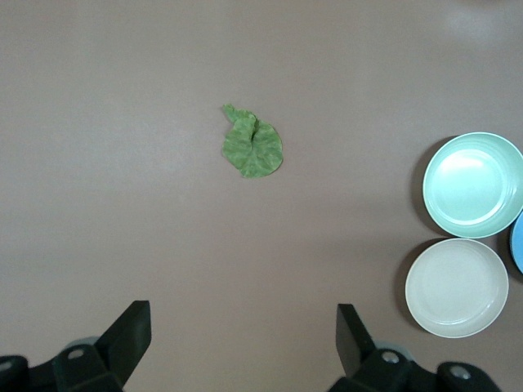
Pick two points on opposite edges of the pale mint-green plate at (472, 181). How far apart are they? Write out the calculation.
Physical span: about 19.6 cm
Edges: (473, 133), (473, 238)
Span in the image = 238 - 133 = 105 px
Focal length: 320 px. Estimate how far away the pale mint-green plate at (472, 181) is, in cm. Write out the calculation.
Depth = focal length * physical span / span in the image = 320 * 19.6 / 105 = 59.7 cm
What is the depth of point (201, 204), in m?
0.61
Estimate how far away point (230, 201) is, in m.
0.61
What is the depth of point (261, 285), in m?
0.63
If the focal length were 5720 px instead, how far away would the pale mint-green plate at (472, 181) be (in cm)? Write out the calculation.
Depth = focal length * physical span / span in the image = 5720 * 19.6 / 105 = 1067.7 cm
